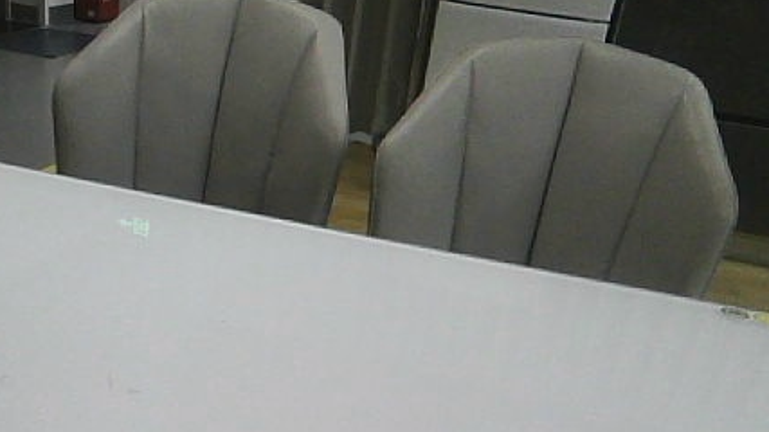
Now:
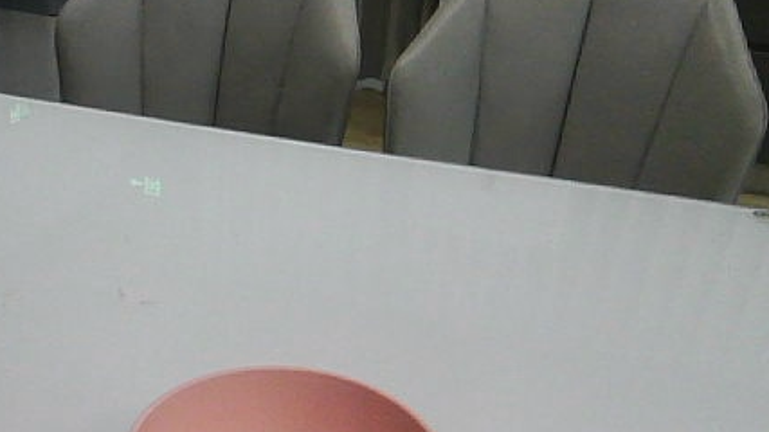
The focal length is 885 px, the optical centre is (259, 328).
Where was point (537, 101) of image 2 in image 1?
[518, 181]
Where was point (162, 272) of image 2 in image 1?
[150, 358]
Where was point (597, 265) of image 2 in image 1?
[568, 362]
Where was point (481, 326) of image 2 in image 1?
[455, 424]
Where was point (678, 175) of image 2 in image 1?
[651, 260]
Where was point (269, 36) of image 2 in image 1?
[261, 107]
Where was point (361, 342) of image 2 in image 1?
out of view
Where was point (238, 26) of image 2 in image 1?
[231, 95]
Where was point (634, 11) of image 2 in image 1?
[612, 101]
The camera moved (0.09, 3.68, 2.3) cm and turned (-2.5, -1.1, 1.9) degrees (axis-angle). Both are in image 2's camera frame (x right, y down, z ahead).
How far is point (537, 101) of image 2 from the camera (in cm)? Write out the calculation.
Match in image 1: (518, 181)
Lens distortion: small
With the camera's turn undone = (518, 181) rotated by (2.5, 1.1, -1.9) degrees = (533, 131)
Parallax in y = 131 - 101 = 30 px
Pixels from centre = 131 - 328 = -197 px
Depth = (focal length * move down - pixels from centre * move ahead) / parallax = (885 * 3.68 - (-197) * 2.3) / 30 = (3256.8 - (-453.1)) / 30 = 3709.9 / 30 = 123.7 cm
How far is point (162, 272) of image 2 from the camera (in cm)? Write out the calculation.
Match in image 1: (150, 358)
Lens distortion: small
With the camera's turn undone = (150, 358) rotated by (2.5, 1.1, -1.9) degrees = (168, 323)
Parallax in y = 323 - 272 = 51 px
Pixels from centre = 323 - 328 = -5 px
Depth = (focal length * move down - pixels from centre * move ahead) / parallax = (885 * 3.68 - (-5) * 2.3) / 51 = (3256.8 - (-11.5)) / 51 = 3268.3 / 51 = 64.1 cm
